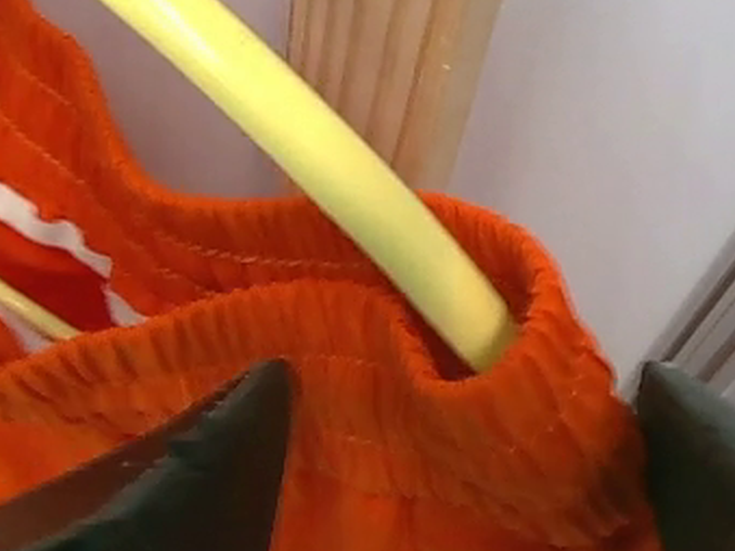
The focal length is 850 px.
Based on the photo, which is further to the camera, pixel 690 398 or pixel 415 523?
pixel 415 523

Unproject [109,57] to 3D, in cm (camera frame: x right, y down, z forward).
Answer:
(-10.5, -9.0, 36.3)

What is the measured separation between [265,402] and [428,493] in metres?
0.031

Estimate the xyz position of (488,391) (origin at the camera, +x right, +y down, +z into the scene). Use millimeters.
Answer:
(16, 16, 113)

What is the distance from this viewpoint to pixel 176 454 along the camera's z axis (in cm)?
10.4

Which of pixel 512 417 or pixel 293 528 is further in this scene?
pixel 293 528

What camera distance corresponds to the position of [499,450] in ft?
0.384

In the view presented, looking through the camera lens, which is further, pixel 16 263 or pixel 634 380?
pixel 634 380

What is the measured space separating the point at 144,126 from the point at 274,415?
276 mm

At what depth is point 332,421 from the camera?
0.146 meters

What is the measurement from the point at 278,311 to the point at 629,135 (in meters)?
0.244

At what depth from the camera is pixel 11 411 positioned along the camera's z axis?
180mm

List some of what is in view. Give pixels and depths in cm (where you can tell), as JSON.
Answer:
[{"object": "yellow hanger", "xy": [198, 37]}, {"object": "bunched waistband", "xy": [415, 471], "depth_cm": 13.8}]

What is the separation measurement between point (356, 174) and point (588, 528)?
6.3cm

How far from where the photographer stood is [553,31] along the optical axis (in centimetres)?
31.1

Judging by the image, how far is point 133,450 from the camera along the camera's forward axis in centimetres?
10.8

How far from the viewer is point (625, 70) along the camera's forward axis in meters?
0.320

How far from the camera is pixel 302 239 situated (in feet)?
0.493
